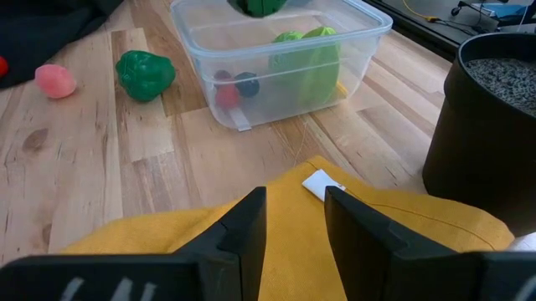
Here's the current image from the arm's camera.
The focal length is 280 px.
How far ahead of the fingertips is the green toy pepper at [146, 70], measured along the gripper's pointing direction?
~17.0 cm
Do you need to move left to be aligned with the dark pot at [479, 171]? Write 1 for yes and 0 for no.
0
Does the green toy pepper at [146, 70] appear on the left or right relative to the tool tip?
left
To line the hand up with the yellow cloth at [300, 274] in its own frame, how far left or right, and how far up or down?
right by 0.6 cm; down by 6.8 cm
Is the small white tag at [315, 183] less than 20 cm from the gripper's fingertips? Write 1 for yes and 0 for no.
1
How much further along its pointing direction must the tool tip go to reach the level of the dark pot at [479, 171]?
~4.9 cm
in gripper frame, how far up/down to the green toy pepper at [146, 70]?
up by 3.7 cm
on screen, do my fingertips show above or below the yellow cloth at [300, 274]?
above
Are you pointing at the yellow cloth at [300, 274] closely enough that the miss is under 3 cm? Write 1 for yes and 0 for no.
0
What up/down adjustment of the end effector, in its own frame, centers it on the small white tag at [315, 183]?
down by 3.2 cm
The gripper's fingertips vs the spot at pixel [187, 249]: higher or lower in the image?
higher
